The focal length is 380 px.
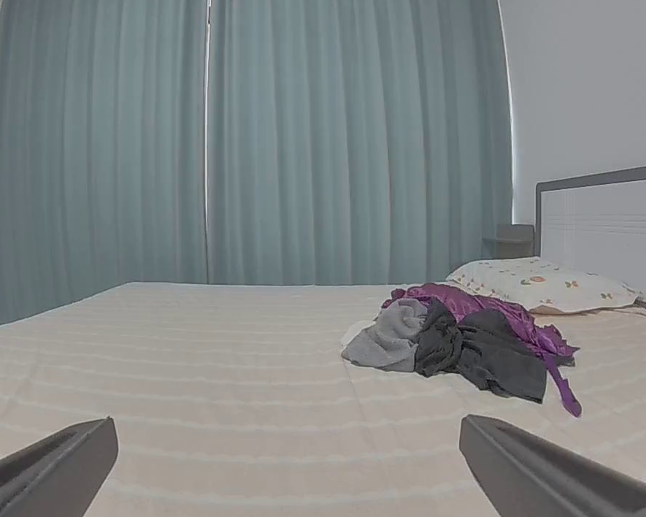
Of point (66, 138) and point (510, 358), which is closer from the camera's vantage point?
point (510, 358)

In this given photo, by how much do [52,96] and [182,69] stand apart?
35.69 inches

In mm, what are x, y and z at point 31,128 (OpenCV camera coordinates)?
(-1853, -820, 1920)

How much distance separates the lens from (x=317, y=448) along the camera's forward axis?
46.9cm

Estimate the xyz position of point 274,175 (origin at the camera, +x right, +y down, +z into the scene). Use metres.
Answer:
(-0.254, -0.440, 1.969)

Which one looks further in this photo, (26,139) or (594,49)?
(26,139)

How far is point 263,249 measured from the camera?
2.010 meters

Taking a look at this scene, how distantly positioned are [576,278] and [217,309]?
3.843 feet

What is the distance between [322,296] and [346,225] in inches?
24.64

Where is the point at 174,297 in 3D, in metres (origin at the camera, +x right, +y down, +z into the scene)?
(-0.572, 0.155, 1.397)

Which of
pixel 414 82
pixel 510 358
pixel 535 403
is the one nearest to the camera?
pixel 535 403

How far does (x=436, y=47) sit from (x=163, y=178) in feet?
5.569

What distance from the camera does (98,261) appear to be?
201.3 cm

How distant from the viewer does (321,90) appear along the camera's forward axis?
192.0 cm

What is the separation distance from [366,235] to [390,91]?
788mm

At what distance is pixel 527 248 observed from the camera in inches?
68.75

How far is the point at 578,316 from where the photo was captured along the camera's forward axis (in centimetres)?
102.6

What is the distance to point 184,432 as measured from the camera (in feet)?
1.595

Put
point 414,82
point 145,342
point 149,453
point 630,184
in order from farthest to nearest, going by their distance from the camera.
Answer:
point 414,82, point 630,184, point 145,342, point 149,453

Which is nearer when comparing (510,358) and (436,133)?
(510,358)

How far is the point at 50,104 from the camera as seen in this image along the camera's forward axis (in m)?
1.907

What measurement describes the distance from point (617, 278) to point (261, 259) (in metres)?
1.614

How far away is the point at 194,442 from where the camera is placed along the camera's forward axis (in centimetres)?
46.6
